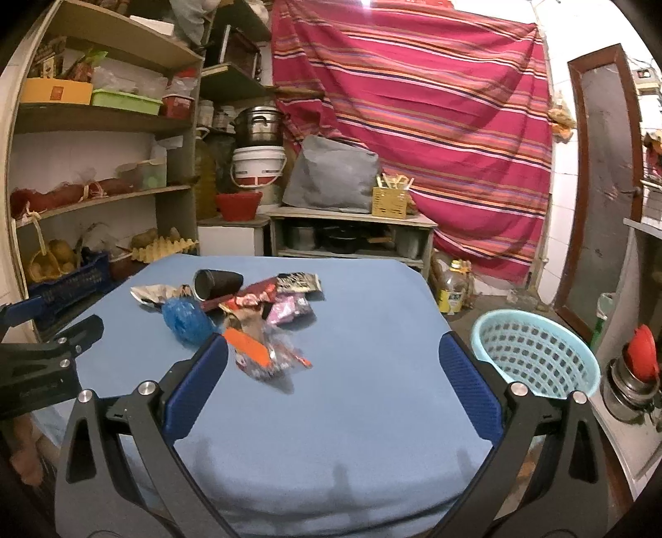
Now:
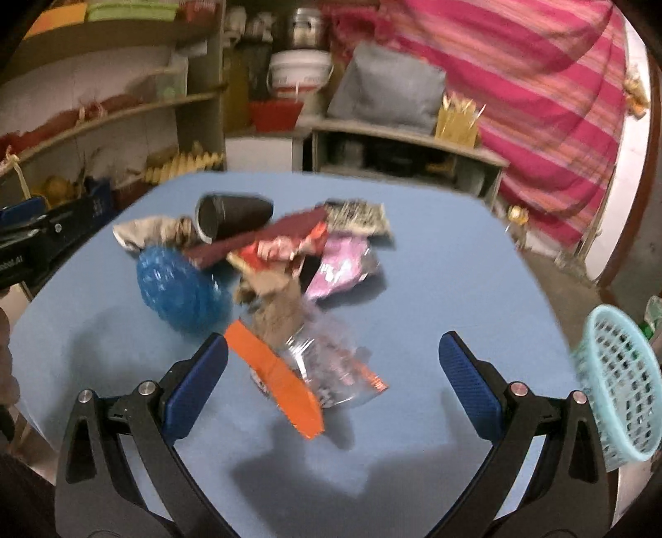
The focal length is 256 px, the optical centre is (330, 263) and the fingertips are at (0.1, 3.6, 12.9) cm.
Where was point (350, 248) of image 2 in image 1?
[290, 298]
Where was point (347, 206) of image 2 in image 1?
[291, 276]
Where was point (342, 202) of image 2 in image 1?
[288, 274]
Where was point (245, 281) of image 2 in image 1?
[231, 314]
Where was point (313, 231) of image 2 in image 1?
[266, 288]
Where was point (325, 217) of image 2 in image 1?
[276, 282]
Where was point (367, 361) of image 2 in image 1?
[300, 354]
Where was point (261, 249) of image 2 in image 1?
[238, 300]
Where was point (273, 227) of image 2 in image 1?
[244, 290]
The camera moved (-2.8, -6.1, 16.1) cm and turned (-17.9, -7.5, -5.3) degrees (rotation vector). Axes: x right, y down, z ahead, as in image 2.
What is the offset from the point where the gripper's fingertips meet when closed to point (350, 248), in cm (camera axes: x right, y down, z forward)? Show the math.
In image 1: (290, 298)
Lens distortion: small
With the camera's turn undone = (290, 298) rotated by (17.9, 7.5, 5.3) degrees = (325, 215)
Shift in y = 215 − 248 = -33 px
Pixels from centre = 215 − 263 = -48 px
Depth = (focal length × move down − pixels from centre × move ahead) ÷ shift = (256 × (-6.1) − (-48) × 16.1) ÷ (-33) = (-1561.6 − (-772.8)) ÷ (-33) = -788.8 ÷ (-33) = 23.9 cm
Right of the camera = (x − centre x) × depth ÷ focal length = (350 − 330) × 23.9 ÷ 256 = 1.9 cm
Down from the camera = (y − centre y) × depth ÷ focal length = (248 − 263) × 23.9 ÷ 256 = -1.4 cm
Offset = (right, down, depth) − fingertips = (1.9, -1.4, 23.9) − (0.1, 3.6, 12.9) = (1.8, -5.0, 11.0) cm
Between the fingers? no
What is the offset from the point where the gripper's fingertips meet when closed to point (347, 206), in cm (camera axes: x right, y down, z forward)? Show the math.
In image 1: (291, 276)
Lens distortion: small
With the camera's turn undone = (291, 276) rotated by (17.9, 7.5, 5.3) degrees = (327, 193)
Shift in x = 327 − 347 = -20 px
Pixels from centre = 327 − 330 = -3 px
Depth = (focal length × move right − pixels from centre × move ahead) ÷ shift = (256 × (-2.8) − (-3) × 16.1) ÷ (-20) = (-716.8 − (-48.3)) ÷ (-20) = -668.5 ÷ (-20) = 33.4 cm
Right of the camera = (x − centre x) × depth ÷ focal length = (347 − 330) × 33.4 ÷ 256 = 2.2 cm
Down from the camera = (y − centre y) × depth ÷ focal length = (206 − 263) × 33.4 ÷ 256 = -7.4 cm
Offset = (right, down, depth) − fingertips = (2.2, -7.4, 33.4) − (0.1, 3.6, 12.9) = (2.1, -11.0, 20.5) cm
Between the fingers? no
